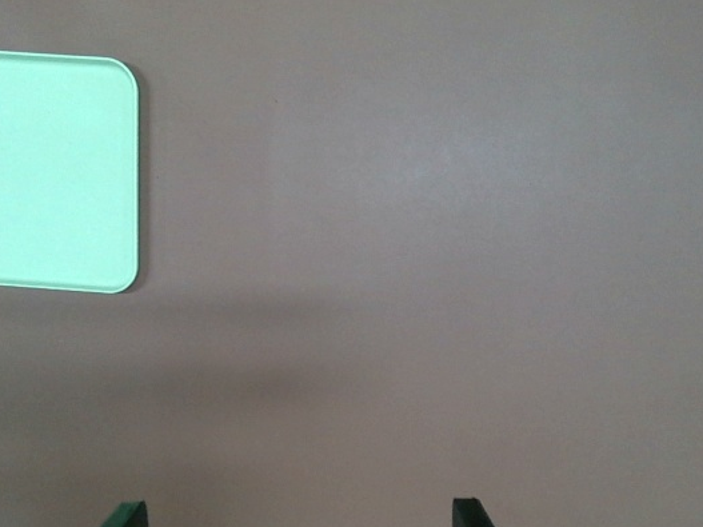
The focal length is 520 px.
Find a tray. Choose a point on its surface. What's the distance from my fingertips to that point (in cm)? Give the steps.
Where the fingertips would meet: pixel (301, 507), depth ≈ 16.4 cm
Tray: pixel (22, 170), depth ≈ 60.3 cm
Ahead = object depth − fingertip depth = 60.3 − 16.4 = 43.9 cm
Right of the fingertips ≈ -35.9 cm
Down from the fingertips ≈ -23.6 cm
Straight-line distance = √(ahead² + right² + down²) = √(43.9² + (-35.9)² + (-23.6)²) = 61.4 cm
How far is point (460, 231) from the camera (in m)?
0.596
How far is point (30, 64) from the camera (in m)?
0.583
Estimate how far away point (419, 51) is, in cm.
56.3
